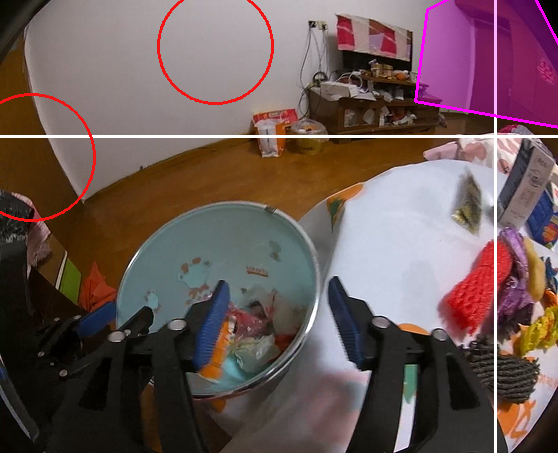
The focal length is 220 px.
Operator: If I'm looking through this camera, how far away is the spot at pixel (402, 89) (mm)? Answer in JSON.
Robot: {"result_mm": 1476}
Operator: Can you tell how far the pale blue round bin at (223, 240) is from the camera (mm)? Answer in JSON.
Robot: {"result_mm": 299}
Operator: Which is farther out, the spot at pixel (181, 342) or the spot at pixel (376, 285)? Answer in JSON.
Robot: {"result": "spot at pixel (376, 285)"}
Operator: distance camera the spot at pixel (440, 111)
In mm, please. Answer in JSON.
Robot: {"result_mm": 2220}
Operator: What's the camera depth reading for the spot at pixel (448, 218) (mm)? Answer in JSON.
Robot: {"result_mm": 187}
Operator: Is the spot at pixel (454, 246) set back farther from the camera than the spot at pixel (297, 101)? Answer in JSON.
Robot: {"result": false}
